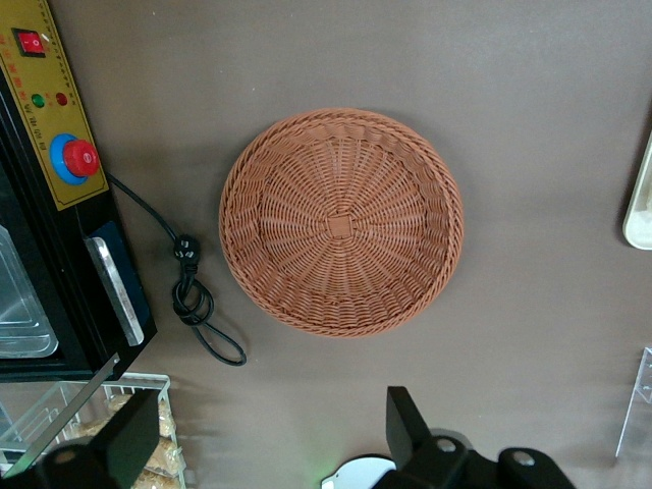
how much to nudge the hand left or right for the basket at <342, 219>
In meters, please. 0.032 meters right.
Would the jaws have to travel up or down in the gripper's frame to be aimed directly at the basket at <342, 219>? Up.
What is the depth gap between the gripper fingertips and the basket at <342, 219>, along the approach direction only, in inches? 14.0 inches.
